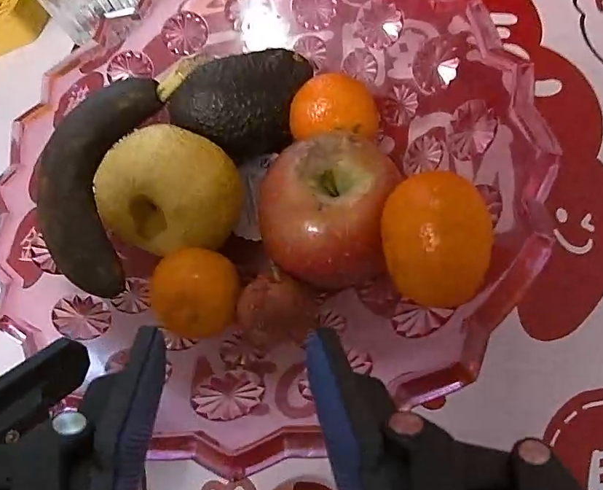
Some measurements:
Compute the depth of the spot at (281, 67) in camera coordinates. ~22.0 cm.
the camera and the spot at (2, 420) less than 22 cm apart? Yes.
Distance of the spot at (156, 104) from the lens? ~23.5 cm.
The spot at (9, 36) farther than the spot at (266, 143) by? ~13.0 cm.
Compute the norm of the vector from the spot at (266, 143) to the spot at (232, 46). ~7.9 cm.
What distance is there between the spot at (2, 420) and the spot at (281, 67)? ~20.2 cm.
